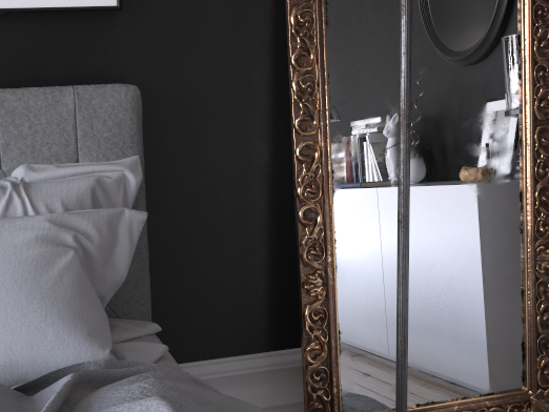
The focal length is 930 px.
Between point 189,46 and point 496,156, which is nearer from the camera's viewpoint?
point 189,46

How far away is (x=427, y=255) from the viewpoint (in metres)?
3.27

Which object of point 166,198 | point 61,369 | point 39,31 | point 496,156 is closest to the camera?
point 61,369

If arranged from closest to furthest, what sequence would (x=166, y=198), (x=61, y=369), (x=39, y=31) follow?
(x=61, y=369) < (x=39, y=31) < (x=166, y=198)

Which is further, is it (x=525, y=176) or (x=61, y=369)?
(x=525, y=176)

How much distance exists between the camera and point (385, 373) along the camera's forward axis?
3.26m

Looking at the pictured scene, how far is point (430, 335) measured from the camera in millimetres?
3304

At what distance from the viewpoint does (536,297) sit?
3.43 m

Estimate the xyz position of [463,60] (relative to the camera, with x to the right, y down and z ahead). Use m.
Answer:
(0.65, -0.50, 3.26)

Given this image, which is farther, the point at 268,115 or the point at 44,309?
the point at 268,115

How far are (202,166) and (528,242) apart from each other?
47.7 inches

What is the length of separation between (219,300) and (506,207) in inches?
42.3

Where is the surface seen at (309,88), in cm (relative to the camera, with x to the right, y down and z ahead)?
(11, -38, 305)

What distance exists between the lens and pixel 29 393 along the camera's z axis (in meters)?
2.20

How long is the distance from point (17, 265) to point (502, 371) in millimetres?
1917

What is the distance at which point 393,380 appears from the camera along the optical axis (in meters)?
3.27

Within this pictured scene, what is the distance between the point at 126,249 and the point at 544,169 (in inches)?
64.2

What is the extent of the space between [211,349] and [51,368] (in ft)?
3.54

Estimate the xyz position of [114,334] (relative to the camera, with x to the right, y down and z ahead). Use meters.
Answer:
(-0.46, 0.37, 2.62)

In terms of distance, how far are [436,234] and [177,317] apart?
0.95 metres

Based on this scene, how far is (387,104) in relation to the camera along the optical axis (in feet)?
10.4

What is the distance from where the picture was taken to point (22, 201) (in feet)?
8.44

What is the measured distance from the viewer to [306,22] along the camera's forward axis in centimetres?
303
